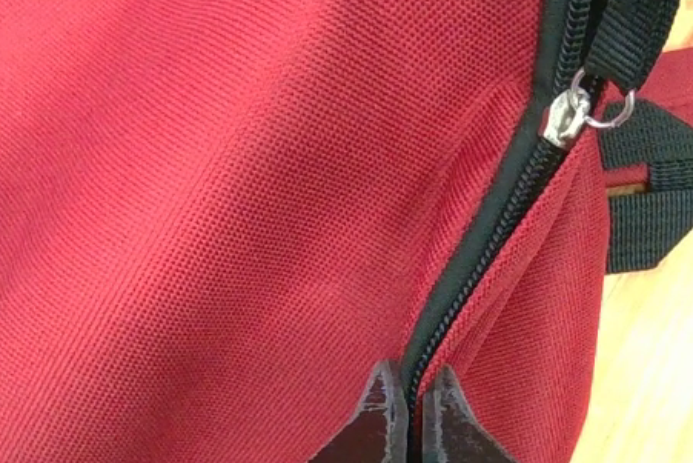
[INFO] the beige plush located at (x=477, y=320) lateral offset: not in this picture
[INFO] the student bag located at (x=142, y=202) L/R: left
